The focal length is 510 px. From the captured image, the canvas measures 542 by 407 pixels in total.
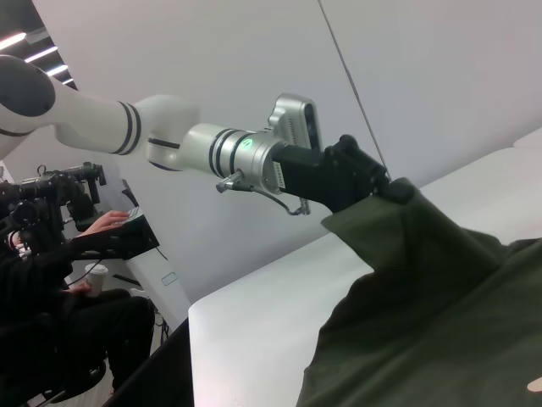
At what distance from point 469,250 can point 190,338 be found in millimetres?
400

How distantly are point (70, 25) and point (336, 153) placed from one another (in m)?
0.532

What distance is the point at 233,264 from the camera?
0.875 metres

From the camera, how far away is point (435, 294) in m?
0.464

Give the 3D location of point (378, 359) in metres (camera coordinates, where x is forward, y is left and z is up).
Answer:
(0.424, -0.084, -0.126)

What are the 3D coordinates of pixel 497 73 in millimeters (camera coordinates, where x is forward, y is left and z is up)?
(901, -384, 229)

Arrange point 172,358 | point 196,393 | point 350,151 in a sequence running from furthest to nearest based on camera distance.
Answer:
point 172,358, point 196,393, point 350,151

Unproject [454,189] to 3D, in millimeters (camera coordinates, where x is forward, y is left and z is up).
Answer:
(796, -274, 24)

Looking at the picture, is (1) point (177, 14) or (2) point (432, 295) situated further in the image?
(1) point (177, 14)

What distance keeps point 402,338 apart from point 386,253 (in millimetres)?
73

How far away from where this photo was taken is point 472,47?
2.907 feet

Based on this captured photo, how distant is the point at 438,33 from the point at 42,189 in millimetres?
1235

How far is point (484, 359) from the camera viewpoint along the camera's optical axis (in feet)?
1.210

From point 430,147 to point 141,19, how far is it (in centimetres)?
52.3

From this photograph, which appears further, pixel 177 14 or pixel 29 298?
pixel 29 298

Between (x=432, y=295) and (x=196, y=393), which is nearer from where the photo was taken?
(x=432, y=295)

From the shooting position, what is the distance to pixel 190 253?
2.825 ft

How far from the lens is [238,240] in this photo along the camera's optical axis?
0.872m

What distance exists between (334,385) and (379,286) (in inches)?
3.98

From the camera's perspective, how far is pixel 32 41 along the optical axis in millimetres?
4467

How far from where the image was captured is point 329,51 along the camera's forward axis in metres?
0.849

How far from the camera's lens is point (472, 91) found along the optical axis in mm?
899

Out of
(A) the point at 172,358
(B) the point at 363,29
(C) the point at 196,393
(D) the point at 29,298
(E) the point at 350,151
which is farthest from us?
(D) the point at 29,298
